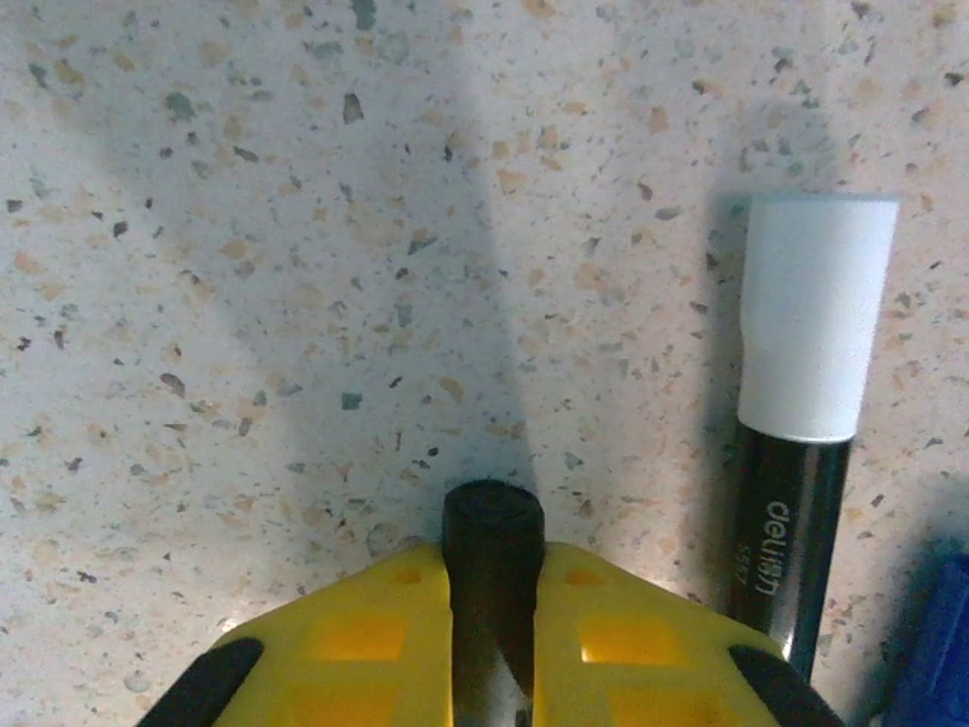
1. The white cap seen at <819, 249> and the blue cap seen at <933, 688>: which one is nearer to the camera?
The closer one is the white cap.
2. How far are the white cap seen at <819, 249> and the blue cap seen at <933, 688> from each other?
Close to 2.9 inches.
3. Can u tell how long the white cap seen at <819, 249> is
Best guess, 1.2 inches.
